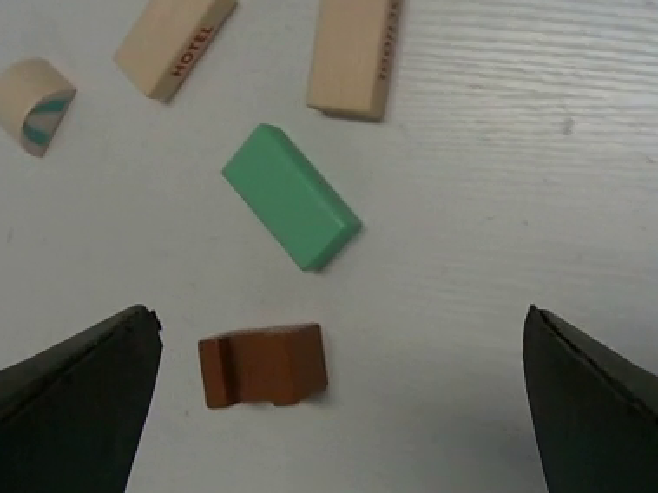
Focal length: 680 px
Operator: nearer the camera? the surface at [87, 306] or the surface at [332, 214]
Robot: the surface at [332, 214]
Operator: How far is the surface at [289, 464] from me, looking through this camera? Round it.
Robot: approx. 12 inches
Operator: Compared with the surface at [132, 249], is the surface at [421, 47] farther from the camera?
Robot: no
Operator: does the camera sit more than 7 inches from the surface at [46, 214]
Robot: yes
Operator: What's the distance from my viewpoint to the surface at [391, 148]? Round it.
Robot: approx. 11 inches
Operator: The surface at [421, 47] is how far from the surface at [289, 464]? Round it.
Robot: approx. 7 inches
